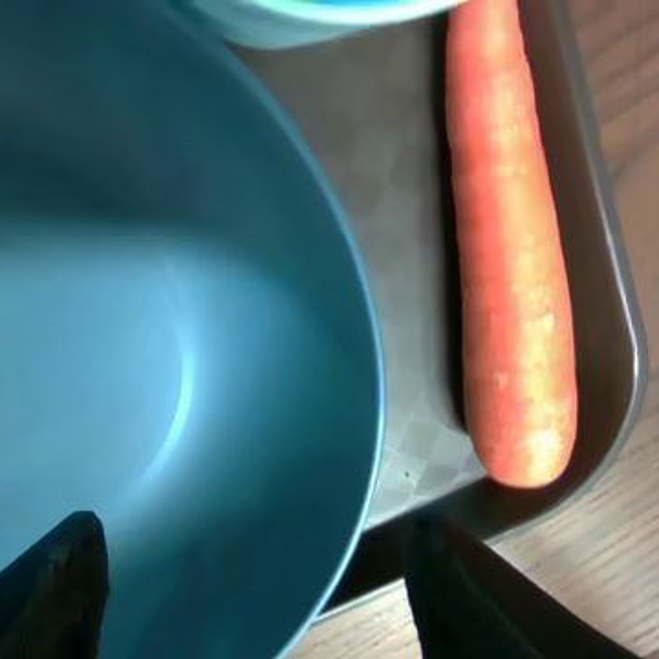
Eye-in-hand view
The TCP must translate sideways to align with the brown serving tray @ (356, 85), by 1 in to the right.
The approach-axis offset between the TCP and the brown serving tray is 4 in.
